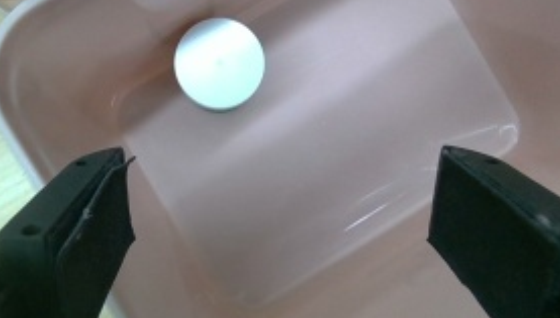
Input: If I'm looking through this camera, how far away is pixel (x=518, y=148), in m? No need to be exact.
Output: 0.27 m
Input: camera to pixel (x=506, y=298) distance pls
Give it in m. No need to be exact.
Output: 0.08 m
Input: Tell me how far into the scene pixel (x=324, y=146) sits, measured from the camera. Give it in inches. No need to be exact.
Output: 10 in
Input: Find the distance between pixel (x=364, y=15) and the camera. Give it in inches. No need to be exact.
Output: 10 in
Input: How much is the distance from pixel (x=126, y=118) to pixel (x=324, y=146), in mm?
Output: 114 mm
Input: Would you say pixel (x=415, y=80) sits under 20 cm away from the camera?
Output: No
